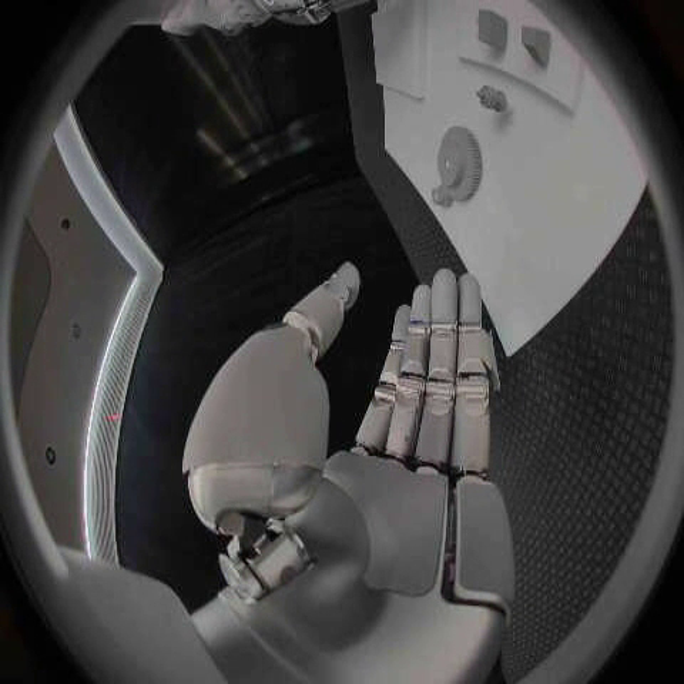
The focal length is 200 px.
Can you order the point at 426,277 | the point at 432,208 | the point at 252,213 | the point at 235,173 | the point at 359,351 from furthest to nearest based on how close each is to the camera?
the point at 252,213 → the point at 235,173 → the point at 359,351 → the point at 426,277 → the point at 432,208

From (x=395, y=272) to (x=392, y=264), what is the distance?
3.2 centimetres

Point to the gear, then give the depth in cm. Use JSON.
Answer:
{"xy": [456, 164], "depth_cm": 12.3}

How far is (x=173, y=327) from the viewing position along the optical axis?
0.80m

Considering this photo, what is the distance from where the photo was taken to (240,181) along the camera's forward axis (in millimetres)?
773

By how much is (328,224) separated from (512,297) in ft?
2.51

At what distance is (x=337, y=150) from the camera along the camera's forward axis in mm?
752

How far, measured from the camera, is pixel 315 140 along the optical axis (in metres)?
0.71

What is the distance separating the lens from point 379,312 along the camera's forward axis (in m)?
0.60

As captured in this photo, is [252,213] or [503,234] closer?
[503,234]

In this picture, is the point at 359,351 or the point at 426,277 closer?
the point at 426,277

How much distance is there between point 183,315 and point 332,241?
2.650ft

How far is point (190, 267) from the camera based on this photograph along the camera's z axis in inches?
36.47

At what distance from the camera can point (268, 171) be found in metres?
0.77

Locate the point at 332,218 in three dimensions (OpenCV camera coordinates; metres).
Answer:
(-0.051, -0.424, 0.772)

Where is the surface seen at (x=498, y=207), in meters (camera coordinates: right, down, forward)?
(0.122, -0.087, 0.113)

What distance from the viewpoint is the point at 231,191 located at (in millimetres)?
799

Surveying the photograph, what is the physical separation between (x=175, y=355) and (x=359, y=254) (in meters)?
0.91

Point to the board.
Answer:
[542, 213]
